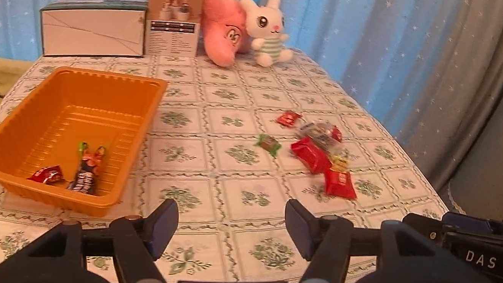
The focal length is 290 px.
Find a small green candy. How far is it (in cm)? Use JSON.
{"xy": [268, 144], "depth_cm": 45.6}
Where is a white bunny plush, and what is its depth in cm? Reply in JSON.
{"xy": [267, 29], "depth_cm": 67.7}
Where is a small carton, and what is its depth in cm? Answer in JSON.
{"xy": [175, 18], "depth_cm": 63.7}
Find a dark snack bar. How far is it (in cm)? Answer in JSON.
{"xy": [85, 174], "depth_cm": 31.8}
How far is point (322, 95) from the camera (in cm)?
66.2
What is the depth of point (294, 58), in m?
0.839
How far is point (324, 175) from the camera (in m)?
0.403
